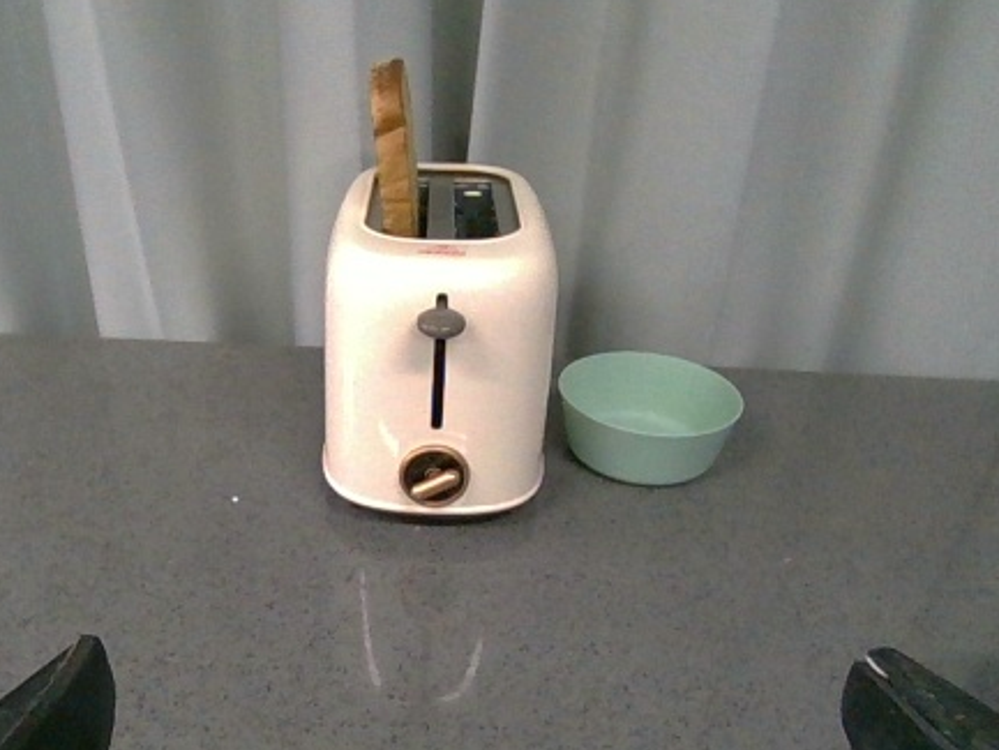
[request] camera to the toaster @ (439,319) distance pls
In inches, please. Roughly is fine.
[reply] 18in
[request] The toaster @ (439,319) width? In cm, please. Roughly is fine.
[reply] 12cm
